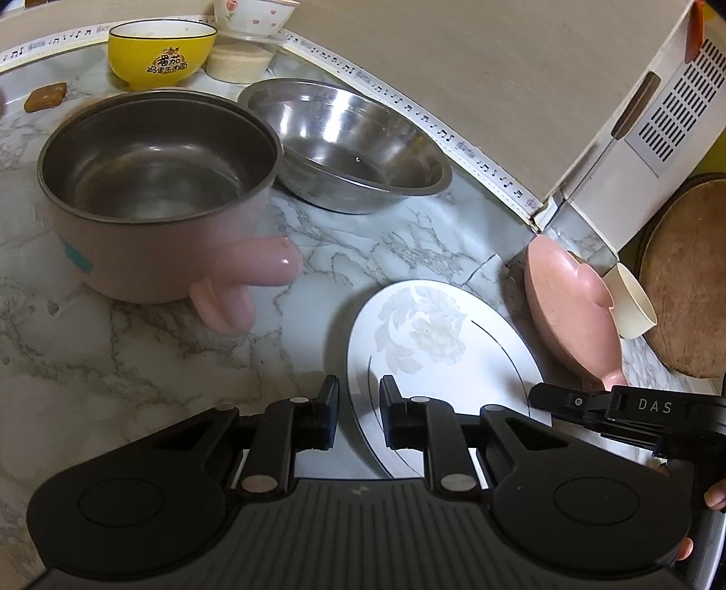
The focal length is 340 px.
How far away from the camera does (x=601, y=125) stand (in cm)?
20.7

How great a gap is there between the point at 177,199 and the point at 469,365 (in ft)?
0.655

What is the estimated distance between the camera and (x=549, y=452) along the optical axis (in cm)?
6.4

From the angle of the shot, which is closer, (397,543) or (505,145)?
(397,543)

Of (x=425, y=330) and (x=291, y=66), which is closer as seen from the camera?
(x=425, y=330)

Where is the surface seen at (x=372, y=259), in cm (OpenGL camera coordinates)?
(0.9, 3.0, -24.1)

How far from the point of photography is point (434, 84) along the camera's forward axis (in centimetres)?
28.7

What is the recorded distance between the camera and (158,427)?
0.121 m

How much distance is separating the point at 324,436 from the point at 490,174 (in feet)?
0.959

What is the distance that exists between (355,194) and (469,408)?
0.508 ft

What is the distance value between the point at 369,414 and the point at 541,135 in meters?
0.275

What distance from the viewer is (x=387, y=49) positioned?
0.295 metres

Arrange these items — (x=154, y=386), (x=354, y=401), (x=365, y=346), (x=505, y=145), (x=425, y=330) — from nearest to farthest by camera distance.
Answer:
(x=154, y=386)
(x=354, y=401)
(x=365, y=346)
(x=425, y=330)
(x=505, y=145)

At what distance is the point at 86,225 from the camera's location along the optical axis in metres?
0.087

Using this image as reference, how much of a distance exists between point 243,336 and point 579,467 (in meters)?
0.154

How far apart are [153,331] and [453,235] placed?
0.873 ft

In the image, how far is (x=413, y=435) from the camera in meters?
0.103

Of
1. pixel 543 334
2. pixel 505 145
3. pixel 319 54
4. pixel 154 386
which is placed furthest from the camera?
pixel 319 54

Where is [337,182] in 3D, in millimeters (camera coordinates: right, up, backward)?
(-14, 76, -208)

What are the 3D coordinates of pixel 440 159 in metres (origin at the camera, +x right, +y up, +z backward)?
(0.071, 0.125, -0.275)

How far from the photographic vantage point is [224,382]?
0.484ft

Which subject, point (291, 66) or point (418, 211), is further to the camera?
point (291, 66)

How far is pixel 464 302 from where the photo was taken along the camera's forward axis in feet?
0.737
